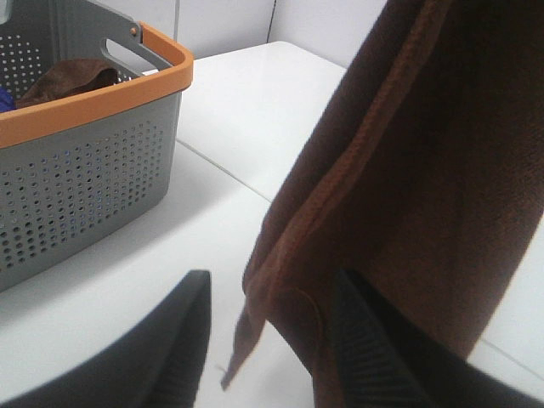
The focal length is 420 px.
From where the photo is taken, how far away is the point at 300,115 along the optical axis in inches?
33.62

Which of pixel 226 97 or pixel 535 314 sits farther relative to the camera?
pixel 226 97

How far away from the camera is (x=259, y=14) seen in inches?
44.14

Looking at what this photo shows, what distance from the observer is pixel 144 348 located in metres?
0.077

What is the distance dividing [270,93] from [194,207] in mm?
418

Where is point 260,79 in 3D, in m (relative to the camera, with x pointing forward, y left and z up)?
(0.958, 0.026, 0.247)

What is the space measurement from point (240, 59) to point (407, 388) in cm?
102.9

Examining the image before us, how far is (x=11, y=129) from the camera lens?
0.315m

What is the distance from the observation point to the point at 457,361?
2.95 inches

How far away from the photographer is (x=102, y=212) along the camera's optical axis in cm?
46.1

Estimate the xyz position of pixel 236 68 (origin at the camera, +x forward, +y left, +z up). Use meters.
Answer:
(0.985, 0.082, 0.279)

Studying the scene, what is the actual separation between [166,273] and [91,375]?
429mm

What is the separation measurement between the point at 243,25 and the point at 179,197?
2.182 feet

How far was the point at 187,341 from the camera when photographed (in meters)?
0.090

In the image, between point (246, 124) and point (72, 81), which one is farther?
point (246, 124)

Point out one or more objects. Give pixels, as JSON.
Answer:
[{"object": "towel", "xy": [408, 170]}]

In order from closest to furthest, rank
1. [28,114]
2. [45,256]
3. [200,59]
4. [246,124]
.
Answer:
1. [28,114]
2. [45,256]
3. [246,124]
4. [200,59]

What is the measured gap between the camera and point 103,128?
0.394 meters
